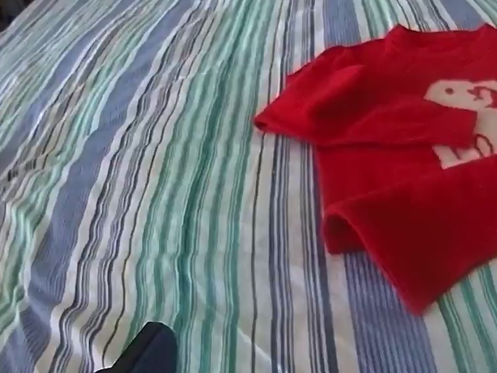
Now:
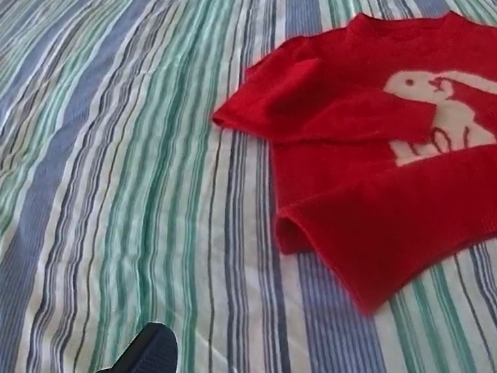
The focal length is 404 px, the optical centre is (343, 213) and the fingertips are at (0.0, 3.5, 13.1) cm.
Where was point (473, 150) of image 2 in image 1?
out of view
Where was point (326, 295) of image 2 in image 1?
[373, 295]
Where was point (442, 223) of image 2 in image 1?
[489, 224]
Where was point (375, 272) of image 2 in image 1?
[425, 271]
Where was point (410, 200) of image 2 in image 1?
[457, 202]
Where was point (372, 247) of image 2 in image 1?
[421, 246]
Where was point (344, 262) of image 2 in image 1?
[394, 261]
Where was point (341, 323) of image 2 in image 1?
[390, 322]
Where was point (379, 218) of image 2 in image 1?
[427, 217]
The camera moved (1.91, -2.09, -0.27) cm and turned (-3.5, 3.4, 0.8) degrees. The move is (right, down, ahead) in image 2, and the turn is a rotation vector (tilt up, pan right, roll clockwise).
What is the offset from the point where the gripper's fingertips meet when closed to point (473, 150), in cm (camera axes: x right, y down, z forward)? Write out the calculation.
In image 1: out of view, so can't triangulate
Estimated depth ≈ 35.2 cm
Right of the camera ≈ 11.9 cm
Down from the camera ≈ -5.7 cm
From the fingertips = (right, down, depth) − fingertips = (11.9, -5.7, 35.2) − (0.0, 3.5, 13.1) = (11.9, -9.2, 22.1) cm
Would closing now pinch that exact spot? no
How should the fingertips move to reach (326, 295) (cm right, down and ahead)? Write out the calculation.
In image 1: (373, 295)
Lens distortion: small
Corrected for the turn = (373, 295) rotated by (3.5, -3.4, -0.8) degrees = (350, 269)
Disparity in y = 269 − 295 = -26 px
Pixels from centre = 269 − 213 = 56 px
Depth = (focal length × move down − pixels from centre × move ahead) ÷ disparity = (404 × (-2.09) − 56 × (-0.27)) ÷ (-26) = (-844.36 − (-15.12)) ÷ (-26) = -829.24 ÷ (-26) = 31.9 cm
Right of the camera = (x − centre x) × depth ÷ focal length = (326 − 343) × 31.9 ÷ 404 = -1.3 cm
Down from the camera = (y − centre y) × depth ÷ focal length = (295 − 213) × 31.9 ÷ 404 = 6.5 cm
From the fingertips = (right, down, depth) − fingertips = (-1.3, 6.5, 31.9) − (0.0, 3.5, 13.1) = (-1.3, 3.0, 18.8) cm
Would closing now pinch that exact spot? no
